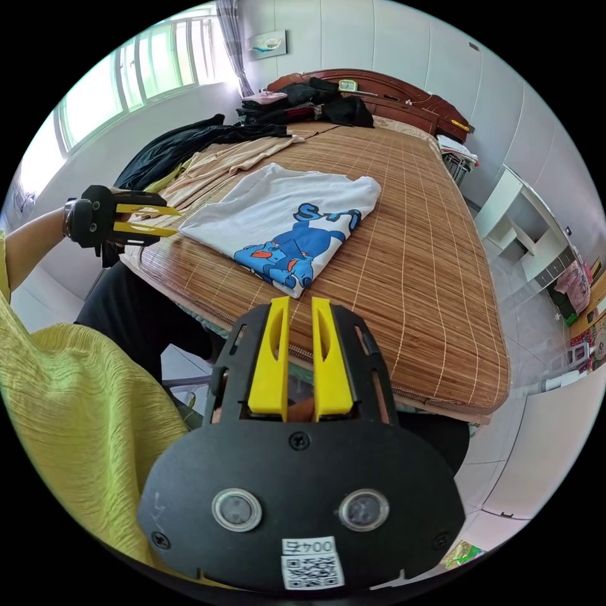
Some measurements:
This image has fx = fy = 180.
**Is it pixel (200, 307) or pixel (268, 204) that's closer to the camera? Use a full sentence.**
Comparing how far pixel (200, 307) and pixel (268, 204) are from the camera, the nearer is pixel (200, 307).

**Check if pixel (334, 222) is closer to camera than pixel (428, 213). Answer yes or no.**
Yes.

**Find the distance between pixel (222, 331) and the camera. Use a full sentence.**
From the lens, pixel (222, 331) is about 0.340 m away.

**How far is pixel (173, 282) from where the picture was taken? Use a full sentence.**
From where the picture was taken, pixel (173, 282) is about 0.367 m away.

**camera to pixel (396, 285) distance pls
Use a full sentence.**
By my estimate, pixel (396, 285) is 0.377 m from the camera.

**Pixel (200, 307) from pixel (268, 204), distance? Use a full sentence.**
Measured point to point, pixel (200, 307) and pixel (268, 204) are 0.374 m apart.

